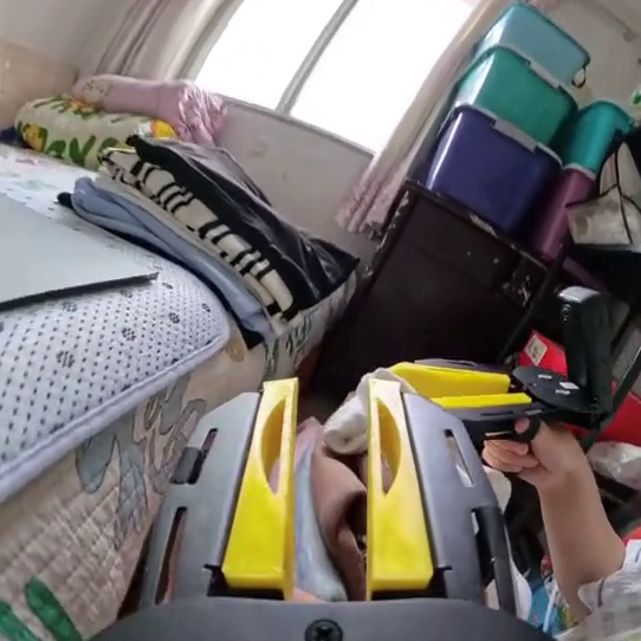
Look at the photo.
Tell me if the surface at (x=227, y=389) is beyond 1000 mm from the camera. no
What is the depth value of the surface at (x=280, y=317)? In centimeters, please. 64.6 cm
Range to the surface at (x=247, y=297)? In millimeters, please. 595 mm
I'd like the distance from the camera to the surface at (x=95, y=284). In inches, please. 12.1 in
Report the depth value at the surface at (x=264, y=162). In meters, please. 2.633 m
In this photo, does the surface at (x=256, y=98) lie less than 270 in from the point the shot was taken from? yes
